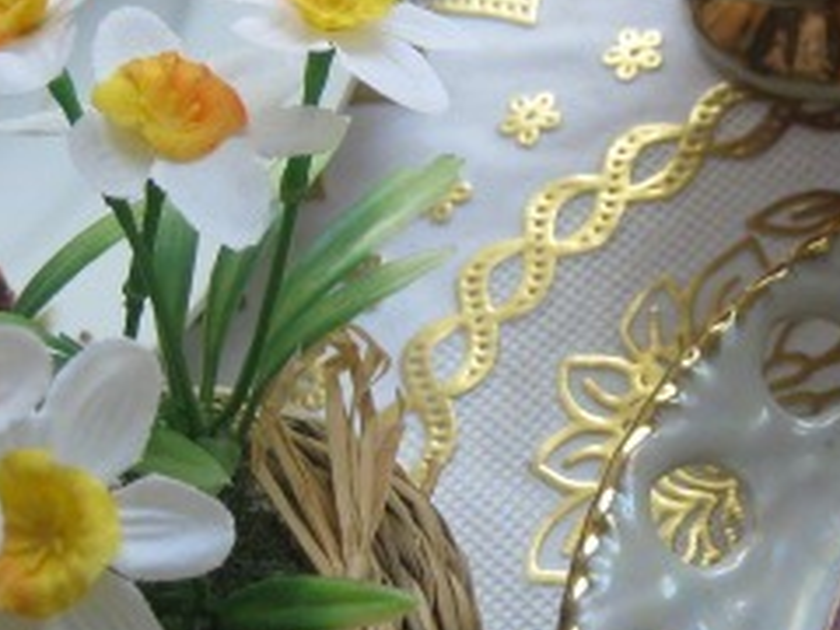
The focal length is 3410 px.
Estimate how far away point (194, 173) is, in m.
0.394
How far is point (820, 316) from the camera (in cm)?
53.1
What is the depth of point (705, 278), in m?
0.564
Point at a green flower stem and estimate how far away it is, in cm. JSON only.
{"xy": [278, 264], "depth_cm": 43.7}
